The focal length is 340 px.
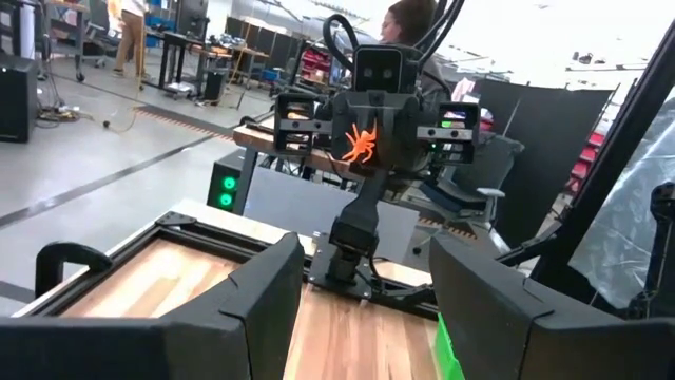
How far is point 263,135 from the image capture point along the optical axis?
169.2cm

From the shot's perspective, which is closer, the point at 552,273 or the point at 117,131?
the point at 552,273

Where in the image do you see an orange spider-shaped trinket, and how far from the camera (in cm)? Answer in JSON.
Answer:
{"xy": [359, 143], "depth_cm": 26.0}

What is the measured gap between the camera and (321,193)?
1603mm

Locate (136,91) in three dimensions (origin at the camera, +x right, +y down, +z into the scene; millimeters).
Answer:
(-3032, -1515, 5061)

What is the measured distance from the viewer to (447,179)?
10.300 ft

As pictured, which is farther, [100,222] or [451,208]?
[451,208]

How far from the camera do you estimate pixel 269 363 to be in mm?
71

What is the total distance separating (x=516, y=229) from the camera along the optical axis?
3.365 metres

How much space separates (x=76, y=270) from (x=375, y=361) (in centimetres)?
48.1

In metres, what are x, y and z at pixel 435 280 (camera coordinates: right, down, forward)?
(0.028, 0.026, 0.100)

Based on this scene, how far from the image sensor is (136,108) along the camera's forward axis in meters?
4.437

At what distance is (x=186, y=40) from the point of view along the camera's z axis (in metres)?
5.151

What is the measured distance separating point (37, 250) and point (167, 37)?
14.672ft

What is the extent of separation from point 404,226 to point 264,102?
14.901 feet

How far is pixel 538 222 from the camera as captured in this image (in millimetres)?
3112

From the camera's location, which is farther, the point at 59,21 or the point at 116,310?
the point at 59,21

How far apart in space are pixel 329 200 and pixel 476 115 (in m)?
1.317
